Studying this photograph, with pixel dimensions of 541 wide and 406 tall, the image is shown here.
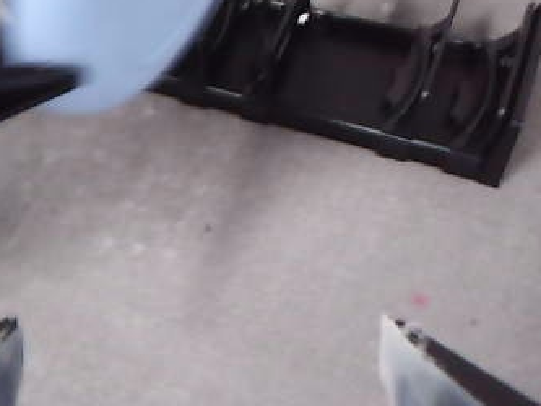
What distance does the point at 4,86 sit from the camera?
342mm

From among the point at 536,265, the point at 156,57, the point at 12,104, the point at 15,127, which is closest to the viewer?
the point at 12,104

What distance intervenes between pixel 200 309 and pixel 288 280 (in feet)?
0.215

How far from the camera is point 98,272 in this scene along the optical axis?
1.746ft

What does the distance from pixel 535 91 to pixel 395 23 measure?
126 mm

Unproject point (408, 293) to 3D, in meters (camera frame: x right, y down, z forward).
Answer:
(0.095, 0.062, 0.514)

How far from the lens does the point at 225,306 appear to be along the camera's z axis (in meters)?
0.515

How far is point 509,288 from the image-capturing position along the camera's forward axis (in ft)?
1.679

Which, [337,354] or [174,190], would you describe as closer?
[337,354]

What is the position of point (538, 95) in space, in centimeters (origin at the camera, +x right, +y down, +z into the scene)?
(20.7, -8.4, 58.6)

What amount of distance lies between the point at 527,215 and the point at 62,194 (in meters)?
0.346

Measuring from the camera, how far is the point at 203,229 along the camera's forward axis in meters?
0.544

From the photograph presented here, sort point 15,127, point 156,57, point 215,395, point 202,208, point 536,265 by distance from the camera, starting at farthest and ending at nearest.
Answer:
point 15,127, point 202,208, point 536,265, point 215,395, point 156,57

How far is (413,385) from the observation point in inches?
4.78

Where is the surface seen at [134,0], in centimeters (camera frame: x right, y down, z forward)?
(-6.9, -10.3, 36.6)

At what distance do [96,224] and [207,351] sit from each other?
13.3 cm

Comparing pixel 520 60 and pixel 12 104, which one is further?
pixel 520 60

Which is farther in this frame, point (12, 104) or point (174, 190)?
point (174, 190)

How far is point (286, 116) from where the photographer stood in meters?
0.572

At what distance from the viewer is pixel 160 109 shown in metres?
0.600

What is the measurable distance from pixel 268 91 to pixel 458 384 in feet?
1.576

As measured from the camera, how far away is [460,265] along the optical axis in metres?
0.522

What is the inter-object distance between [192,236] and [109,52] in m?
0.200
